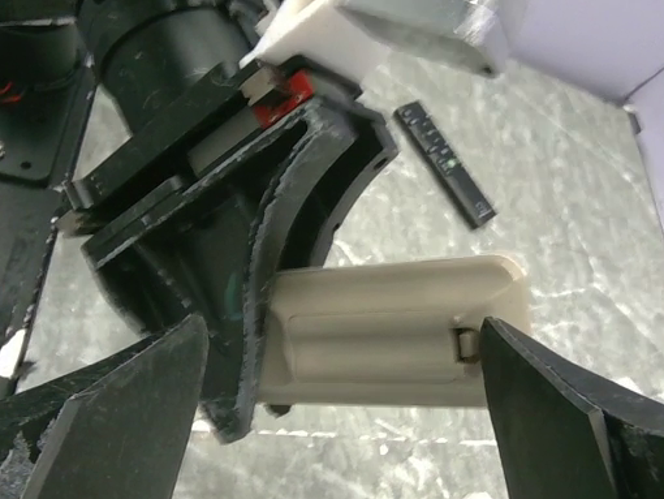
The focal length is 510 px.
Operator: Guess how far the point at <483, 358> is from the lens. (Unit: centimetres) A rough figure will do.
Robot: 14
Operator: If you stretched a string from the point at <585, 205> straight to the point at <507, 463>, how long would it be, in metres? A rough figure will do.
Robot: 0.60
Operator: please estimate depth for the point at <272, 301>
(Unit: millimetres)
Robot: 182
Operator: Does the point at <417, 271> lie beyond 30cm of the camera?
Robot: No.
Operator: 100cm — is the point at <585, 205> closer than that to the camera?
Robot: Yes.
